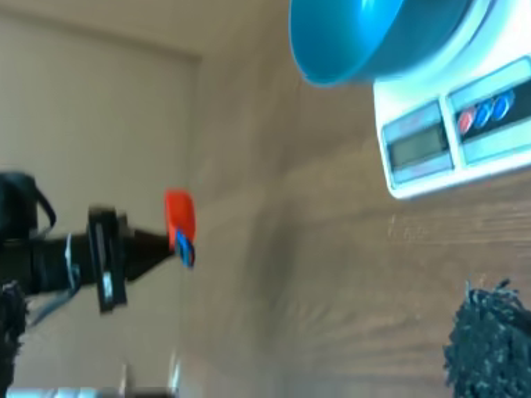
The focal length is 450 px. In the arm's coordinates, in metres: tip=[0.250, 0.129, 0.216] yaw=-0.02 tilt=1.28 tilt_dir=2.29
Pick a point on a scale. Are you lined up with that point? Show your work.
Scale: at (476, 113)
Where the gripper would land if lowered vertically: right of the image
Offset right in the image ≈ -0.097 m
Offset up in the image ≈ 0.128 m
Image right, in the arm's axes = (cos(yaw), sin(yaw)) = (cos(-0.02), sin(-0.02)) = (1.000, -0.020)
Image up, in the arm's axes = (-sin(yaw), cos(yaw)) = (0.020, 1.000)
Move = offset right · image right + offset up · image up = -0.097 · (1.000, -0.020) + 0.128 · (0.020, 1.000) = (-0.094, 0.130) m
Goal = tip + move = (0.250, 0.129) + (-0.094, 0.130) = (0.156, 0.259) m
Distance to move = √((-0.094)² + 0.130²) = 0.160 m
Lined up (within 0.02 m)? 0.160 ≥ 0.02, so no
